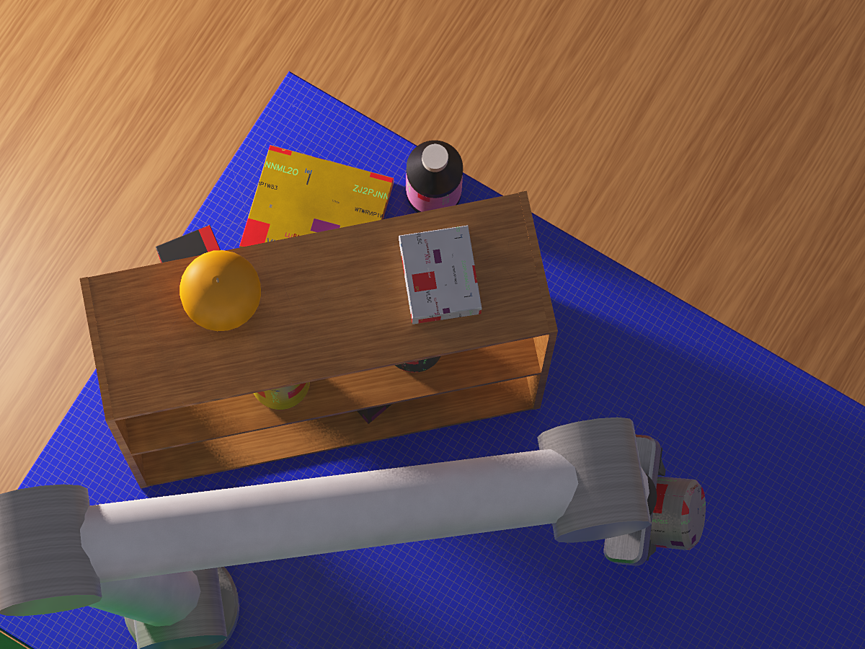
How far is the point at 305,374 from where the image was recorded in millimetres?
2924

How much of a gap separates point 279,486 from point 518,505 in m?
0.247

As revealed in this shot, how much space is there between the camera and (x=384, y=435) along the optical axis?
10.829 feet

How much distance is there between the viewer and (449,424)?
3.305 meters

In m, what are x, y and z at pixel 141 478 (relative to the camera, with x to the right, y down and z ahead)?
(-0.336, 0.178, 3.236)

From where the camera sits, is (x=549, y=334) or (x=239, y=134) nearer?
(x=549, y=334)

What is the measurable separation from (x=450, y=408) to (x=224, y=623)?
0.381 meters

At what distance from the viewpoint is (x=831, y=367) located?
13.450 ft

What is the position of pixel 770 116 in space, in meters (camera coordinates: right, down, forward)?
(0.506, -0.311, 4.189)

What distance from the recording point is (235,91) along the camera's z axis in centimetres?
419.0

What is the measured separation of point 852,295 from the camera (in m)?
4.126

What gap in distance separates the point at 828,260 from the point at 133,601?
1.549 meters

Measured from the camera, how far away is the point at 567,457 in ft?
9.446

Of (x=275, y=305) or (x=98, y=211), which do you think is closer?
(x=275, y=305)

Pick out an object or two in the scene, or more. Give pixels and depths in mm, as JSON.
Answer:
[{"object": "box", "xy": [312, 197], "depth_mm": 3354}]

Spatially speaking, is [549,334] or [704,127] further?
[704,127]

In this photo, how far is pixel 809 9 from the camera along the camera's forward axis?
4.230 m

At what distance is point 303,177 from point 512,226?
46.8 cm
